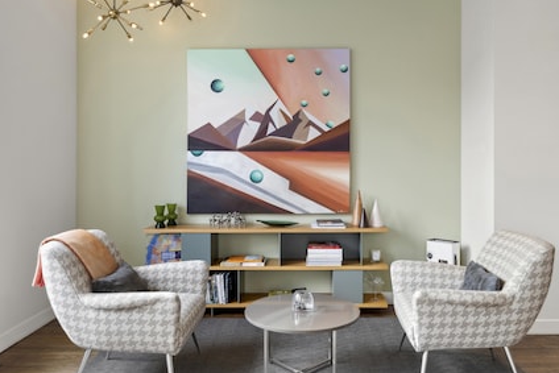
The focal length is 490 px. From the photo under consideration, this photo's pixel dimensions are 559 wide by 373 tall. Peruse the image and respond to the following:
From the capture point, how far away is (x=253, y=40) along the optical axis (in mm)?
4422

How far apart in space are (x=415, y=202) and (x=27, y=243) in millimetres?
3248

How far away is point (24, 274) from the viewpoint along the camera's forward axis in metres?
3.76

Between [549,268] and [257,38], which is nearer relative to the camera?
[549,268]

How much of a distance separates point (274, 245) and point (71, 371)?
6.39 ft

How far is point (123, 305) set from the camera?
2.69 metres

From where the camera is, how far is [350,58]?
14.4 ft

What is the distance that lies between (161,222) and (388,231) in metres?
2.00

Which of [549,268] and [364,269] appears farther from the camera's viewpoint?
[364,269]

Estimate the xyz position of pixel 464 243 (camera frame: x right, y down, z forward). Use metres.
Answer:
(1.67, 0.51, 4.37)

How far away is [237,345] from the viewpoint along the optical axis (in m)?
3.55

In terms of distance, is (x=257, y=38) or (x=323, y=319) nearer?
(x=323, y=319)

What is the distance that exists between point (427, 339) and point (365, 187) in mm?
1944

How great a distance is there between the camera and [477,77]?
3991mm

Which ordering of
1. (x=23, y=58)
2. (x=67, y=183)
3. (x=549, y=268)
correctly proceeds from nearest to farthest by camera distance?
(x=549, y=268), (x=23, y=58), (x=67, y=183)

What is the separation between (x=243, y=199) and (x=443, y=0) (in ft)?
8.49

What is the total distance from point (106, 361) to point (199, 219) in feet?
5.09

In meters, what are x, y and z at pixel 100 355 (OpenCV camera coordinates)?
(-1.20, 1.13, 3.38)

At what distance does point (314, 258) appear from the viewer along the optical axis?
13.8 ft

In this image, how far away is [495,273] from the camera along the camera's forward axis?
313 centimetres

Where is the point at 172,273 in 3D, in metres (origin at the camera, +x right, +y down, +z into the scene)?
(-0.73, 0.59, 3.38)

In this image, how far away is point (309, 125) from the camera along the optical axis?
4.41 metres

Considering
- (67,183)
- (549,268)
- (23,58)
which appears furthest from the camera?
(67,183)
